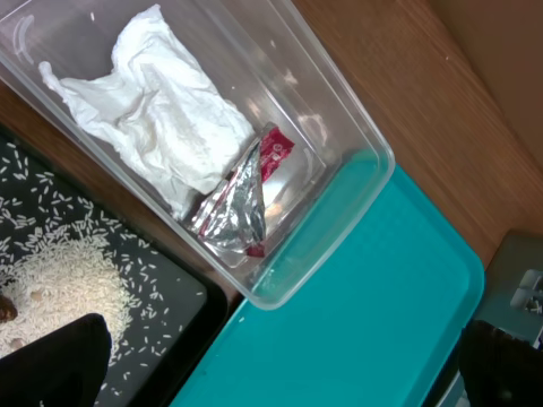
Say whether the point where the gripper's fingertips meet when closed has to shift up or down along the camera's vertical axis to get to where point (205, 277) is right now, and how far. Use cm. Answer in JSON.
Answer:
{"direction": "down", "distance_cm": 4.0}

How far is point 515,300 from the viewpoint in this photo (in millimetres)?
485

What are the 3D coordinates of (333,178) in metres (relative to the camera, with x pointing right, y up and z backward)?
(0.070, 0.029, -0.413)

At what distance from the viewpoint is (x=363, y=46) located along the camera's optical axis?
1.445 ft

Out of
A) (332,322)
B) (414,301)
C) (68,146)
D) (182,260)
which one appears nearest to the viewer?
(68,146)

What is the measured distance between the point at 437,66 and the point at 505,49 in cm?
8.6

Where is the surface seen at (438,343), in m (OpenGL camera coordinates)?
(0.234, -0.196, -0.503)

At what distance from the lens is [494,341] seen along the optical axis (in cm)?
7.9

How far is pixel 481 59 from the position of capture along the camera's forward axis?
50.1 cm

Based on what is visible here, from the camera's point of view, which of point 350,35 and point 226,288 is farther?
point 350,35

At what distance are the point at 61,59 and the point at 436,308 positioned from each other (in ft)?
1.702

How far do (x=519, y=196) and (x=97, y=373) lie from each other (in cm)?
65.3

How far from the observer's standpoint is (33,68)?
12.11 inches

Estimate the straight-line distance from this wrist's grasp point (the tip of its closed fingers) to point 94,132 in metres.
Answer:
0.258

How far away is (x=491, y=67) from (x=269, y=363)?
490 millimetres

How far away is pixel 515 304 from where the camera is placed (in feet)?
1.579

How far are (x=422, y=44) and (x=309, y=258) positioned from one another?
13.56 inches

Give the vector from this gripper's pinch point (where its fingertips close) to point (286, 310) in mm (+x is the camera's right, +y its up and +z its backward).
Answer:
(14, -85, -313)

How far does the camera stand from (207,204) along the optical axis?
337 mm

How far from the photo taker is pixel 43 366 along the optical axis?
72mm

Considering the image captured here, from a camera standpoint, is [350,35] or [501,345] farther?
[350,35]

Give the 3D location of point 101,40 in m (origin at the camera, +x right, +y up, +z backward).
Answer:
(-0.149, 0.144, -0.327)

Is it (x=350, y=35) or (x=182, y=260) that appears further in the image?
(x=350, y=35)

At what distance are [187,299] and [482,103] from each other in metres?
0.490

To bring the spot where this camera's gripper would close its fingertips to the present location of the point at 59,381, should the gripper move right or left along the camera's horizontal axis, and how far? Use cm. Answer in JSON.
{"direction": "left", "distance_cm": 4.7}

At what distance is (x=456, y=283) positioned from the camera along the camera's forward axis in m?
0.513

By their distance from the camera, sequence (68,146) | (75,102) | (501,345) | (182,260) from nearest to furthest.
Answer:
(501,345) → (75,102) → (68,146) → (182,260)
